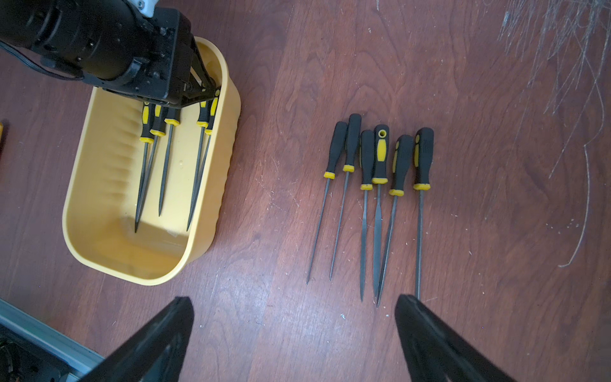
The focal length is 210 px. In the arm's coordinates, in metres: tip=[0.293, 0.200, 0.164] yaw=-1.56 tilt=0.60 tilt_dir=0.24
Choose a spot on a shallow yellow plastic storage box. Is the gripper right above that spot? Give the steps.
Shallow yellow plastic storage box: pixel (145, 258)
Going straight down, the gripper lands at: (317, 252)
Offset right in the picture ≈ -0.202 m
Offset up in the picture ≈ -0.010 m
Picture right, in the arm's axes = (cos(yaw), sin(yaw)) = (cos(-1.56), sin(-1.56)) = (0.011, -1.000)
Picture up, in the arm's axes = (-sin(yaw), cos(yaw)) = (1.000, 0.011)
Move = offset right × picture right + offset up × picture up = -0.202 × (0.011, -1.000) + (-0.010) × (1.000, 0.011) = (-0.012, 0.202) m
Target = tip + move = (0.293, 0.200) + (-0.012, 0.202) = (0.281, 0.402) m
Length of the move = √((-0.012)² + 0.202²) = 0.202 m
Lined up (within 0.02 m)? 0.202 ≥ 0.02, so no
